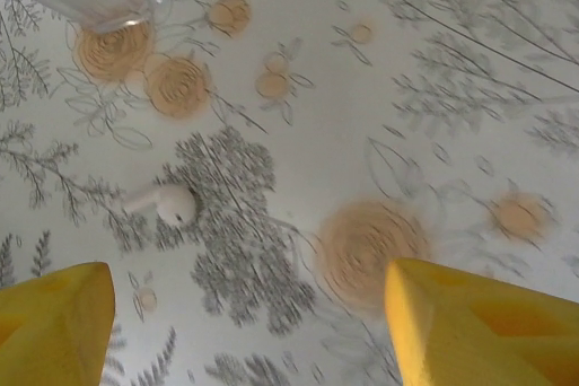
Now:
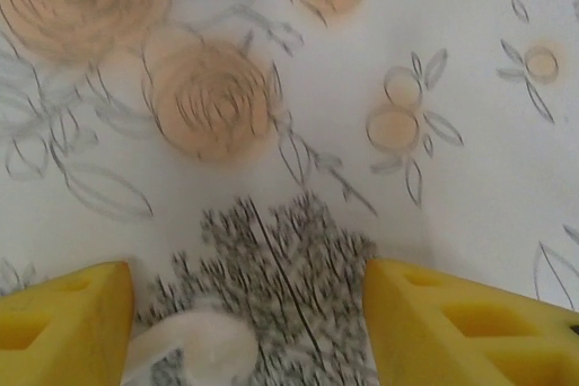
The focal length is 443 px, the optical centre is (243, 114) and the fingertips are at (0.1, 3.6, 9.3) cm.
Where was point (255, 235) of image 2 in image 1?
[202, 151]
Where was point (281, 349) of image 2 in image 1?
[220, 209]
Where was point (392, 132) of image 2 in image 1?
[271, 87]
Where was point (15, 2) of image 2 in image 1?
[87, 57]
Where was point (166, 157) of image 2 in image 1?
[157, 118]
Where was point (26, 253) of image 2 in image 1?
[98, 171]
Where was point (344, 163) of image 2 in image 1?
[246, 107]
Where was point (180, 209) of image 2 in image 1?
[165, 142]
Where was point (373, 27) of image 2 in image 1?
[256, 34]
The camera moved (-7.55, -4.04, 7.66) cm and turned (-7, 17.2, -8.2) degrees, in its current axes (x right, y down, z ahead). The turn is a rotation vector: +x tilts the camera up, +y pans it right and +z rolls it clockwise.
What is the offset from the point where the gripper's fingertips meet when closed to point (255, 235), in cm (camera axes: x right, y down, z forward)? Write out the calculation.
Match in image 1: (202, 151)
Lens distortion: small
Corrected for the turn = (202, 151) rotated by (7, -17.2, 8.2) degrees = (59, 81)
Disparity in x = 59 - 255 = -196 px
Pixels from centre = 59 - 243 = -184 px
Depth = (focal length × move right - pixels from centre × move ahead) / disparity = (443 × (-7.55) - (-184) × 7.66) / (-196) = (-3344.65 - (-1409.44)) / (-196) = -1935.21 / (-196) = 9.9 cm
Right of the camera = (x - centre x) × depth / focal length = (255 - 243) × 9.9 / 443 = 0.3 cm
Down from the camera = (y - centre y) × depth / focal length = (235 - 114) × 9.9 / 443 = 2.7 cm
Offset = (right, down, depth) - fingertips = (0.3, 2.7, 9.9) - (0.1, 3.6, 9.3) = (0.2, -0.9, 0.6) cm
Would the fingertips close on that exact spot? maybe
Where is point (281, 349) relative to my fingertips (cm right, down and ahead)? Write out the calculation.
Match in image 1: (220, 209)
Lens distortion: small
Corrected for the turn = (220, 209) rotated by (7, -17.2, 8.2) degrees = (72, 143)
Disparity in x = 72 - 281 = -209 px
Pixels from centre = 72 - 243 = -171 px
Depth = (focal length × move right - pixels from centre × move ahead) / disparity = (443 × (-7.55) - (-171) × 7.66) / (-209) = (-3344.65 - (-1309.86)) / (-209) = -2034.79 / (-209) = 9.7 cm
Right of the camera = (x - centre x) × depth / focal length = (281 - 243) × 9.7 / 443 = 0.8 cm
Down from the camera = (y - centre y) × depth / focal length = (349 - 114) × 9.7 / 443 = 5.1 cm
Offset = (right, down, depth) - fingertips = (0.8, 5.1, 9.7) - (0.1, 3.6, 9.3) = (0.7, 1.5, 0.4) cm
Would the fingertips close on that exact spot? maybe
